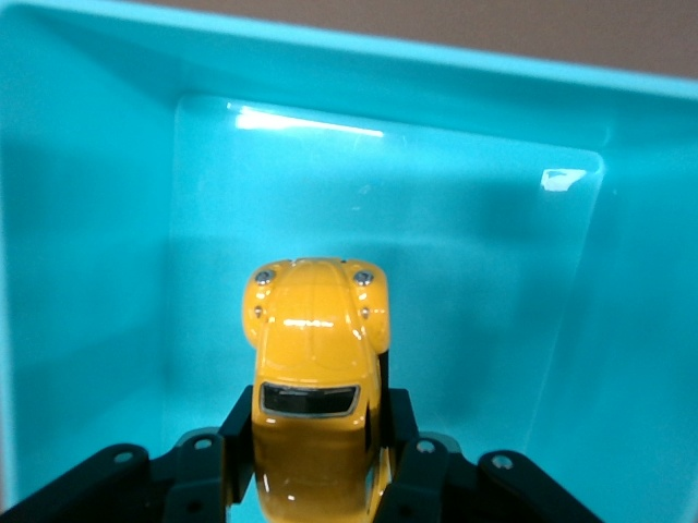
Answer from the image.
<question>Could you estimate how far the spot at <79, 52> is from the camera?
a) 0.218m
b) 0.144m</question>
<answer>b) 0.144m</answer>
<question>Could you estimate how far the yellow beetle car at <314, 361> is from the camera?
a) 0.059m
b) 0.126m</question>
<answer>b) 0.126m</answer>
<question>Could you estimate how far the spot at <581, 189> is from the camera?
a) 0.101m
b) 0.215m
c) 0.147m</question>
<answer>b) 0.215m</answer>
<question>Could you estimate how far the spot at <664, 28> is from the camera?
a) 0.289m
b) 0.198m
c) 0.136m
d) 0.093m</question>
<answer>b) 0.198m</answer>
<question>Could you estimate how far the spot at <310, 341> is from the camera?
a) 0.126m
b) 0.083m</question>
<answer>a) 0.126m</answer>
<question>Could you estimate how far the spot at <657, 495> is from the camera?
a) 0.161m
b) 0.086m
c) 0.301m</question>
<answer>a) 0.161m</answer>
